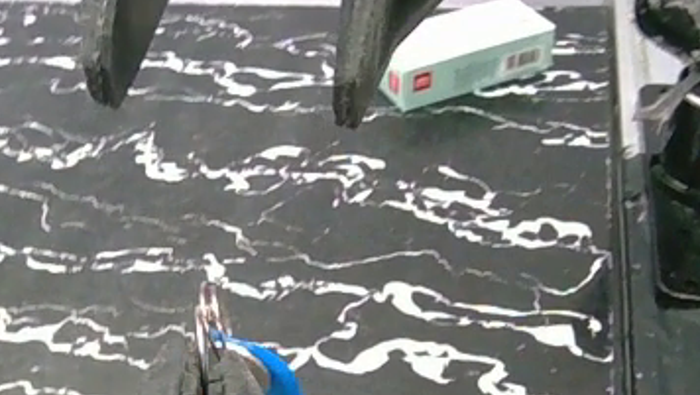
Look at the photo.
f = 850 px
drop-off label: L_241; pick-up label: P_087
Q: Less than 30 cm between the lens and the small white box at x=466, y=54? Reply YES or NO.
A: NO.
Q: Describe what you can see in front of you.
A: A black surface with white marble-like veins fills most of the view, with a pale green and white box lying near the top. Two dark gripper fingers reach in from the top edge, and something with a curved blue part and a metallic tip shows at the bottom. Some black objects stand along the right side.
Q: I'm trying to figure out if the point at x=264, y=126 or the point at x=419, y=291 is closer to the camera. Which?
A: The point at x=419, y=291.
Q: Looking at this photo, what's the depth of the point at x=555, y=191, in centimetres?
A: The camera is 50.6 cm from the point at x=555, y=191.
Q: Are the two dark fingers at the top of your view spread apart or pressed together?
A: They are spread apart, with a clear gap between them.
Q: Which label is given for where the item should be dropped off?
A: The drop-off label is L_241.
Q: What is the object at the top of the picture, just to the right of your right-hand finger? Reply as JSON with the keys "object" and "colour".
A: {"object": "box", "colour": "pale green and white"}
